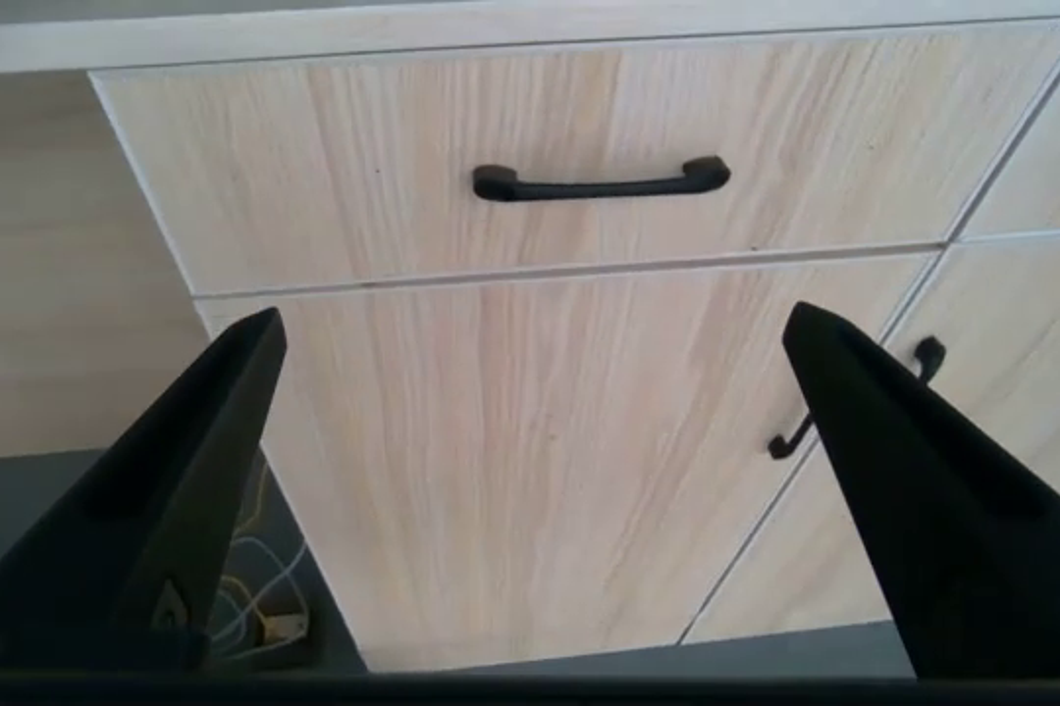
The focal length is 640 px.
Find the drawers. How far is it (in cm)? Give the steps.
Position in the image: (358, 199)
Endpoints: (148, 182), (1008, 130)
Size in pixels = sqrt((1008 - 148)**2 + (182 - 130)**2) = 862 px
Physical size ~ 46.4 cm
Depth = focal length * physical size / size in pixels = 640 * 46.4 / 862 = 34.5 cm
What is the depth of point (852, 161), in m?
0.358
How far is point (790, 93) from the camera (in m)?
0.317
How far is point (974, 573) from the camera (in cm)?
7.4
